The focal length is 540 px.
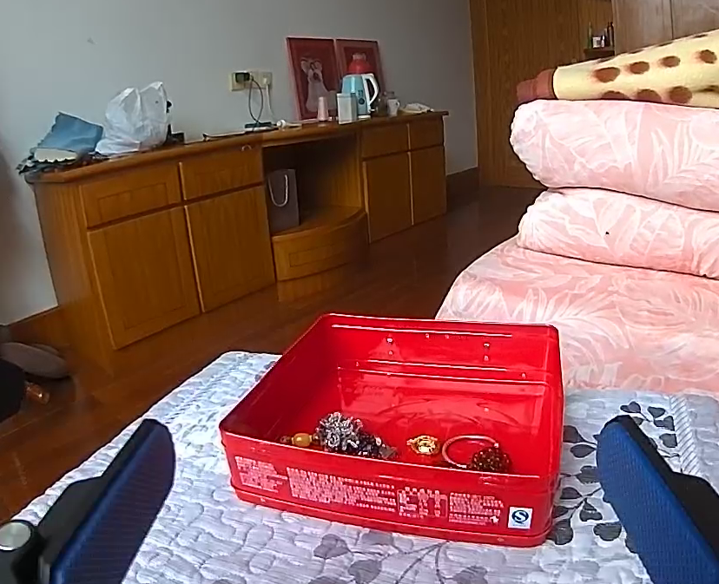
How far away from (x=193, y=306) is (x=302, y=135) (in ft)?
2.65

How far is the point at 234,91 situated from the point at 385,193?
920 mm

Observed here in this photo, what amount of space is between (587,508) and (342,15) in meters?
3.09

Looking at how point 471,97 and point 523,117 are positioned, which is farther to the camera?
point 471,97

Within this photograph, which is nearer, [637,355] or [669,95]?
[637,355]

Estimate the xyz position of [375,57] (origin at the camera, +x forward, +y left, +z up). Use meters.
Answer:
(3.134, -0.091, 1.472)

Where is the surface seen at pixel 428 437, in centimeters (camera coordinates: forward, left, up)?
(45.2, -5.9, -12.8)

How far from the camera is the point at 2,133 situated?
1.57 m

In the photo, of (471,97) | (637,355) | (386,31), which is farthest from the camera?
(471,97)

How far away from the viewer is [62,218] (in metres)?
1.58

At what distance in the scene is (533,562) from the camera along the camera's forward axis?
0.31m

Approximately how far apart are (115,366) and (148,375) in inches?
6.64

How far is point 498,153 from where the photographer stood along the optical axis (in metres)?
4.16

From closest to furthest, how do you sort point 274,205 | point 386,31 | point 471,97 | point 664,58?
point 664,58 < point 274,205 < point 386,31 < point 471,97

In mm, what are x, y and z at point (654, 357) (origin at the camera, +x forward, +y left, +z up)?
(728, -451, -104)

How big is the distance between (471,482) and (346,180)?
2.31 m

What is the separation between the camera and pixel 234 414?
409 mm

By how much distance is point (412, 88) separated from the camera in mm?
3492

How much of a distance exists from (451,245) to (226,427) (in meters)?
2.37

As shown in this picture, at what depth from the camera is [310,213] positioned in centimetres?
245.0

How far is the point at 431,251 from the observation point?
2.58 m

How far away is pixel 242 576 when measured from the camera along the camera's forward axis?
12.86 inches

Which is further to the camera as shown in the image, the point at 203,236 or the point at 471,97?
the point at 471,97
